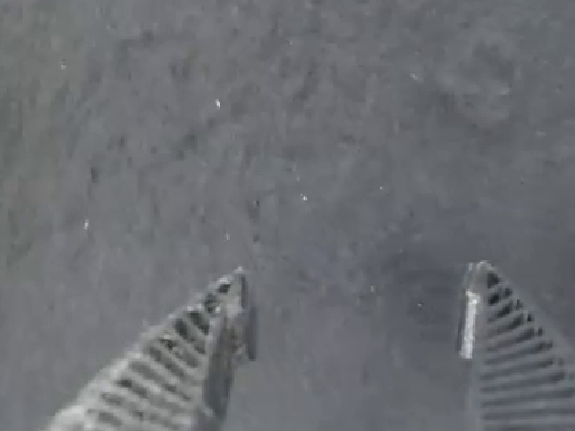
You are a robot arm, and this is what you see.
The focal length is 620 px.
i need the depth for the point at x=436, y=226 Roughly 18.3 centimeters.
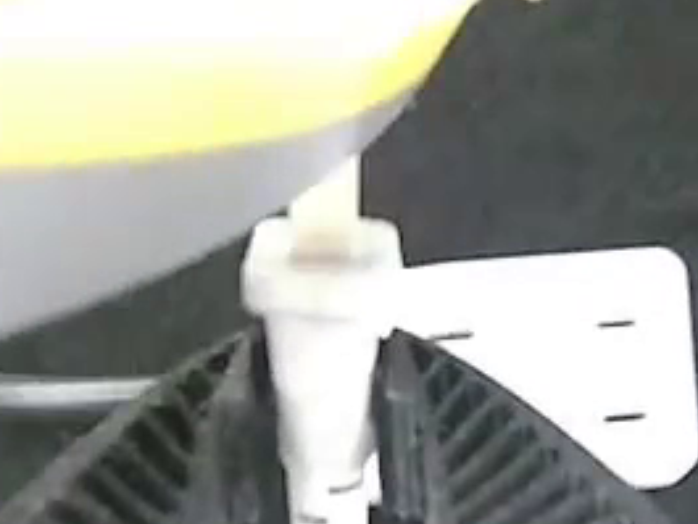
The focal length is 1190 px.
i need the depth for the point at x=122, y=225 Roughly 7.3 centimeters.
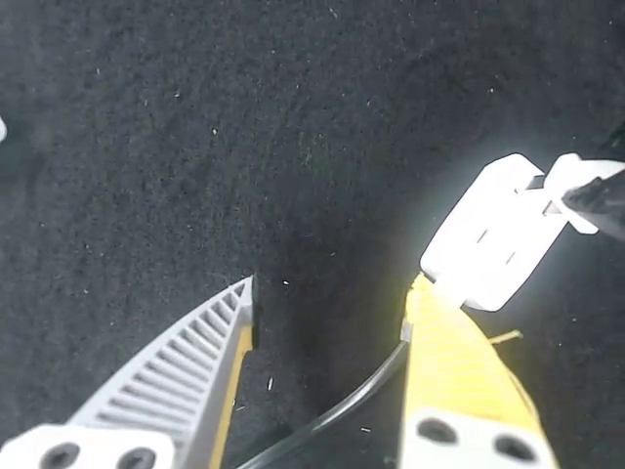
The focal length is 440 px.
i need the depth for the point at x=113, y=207 Roughly 15.0 centimeters.
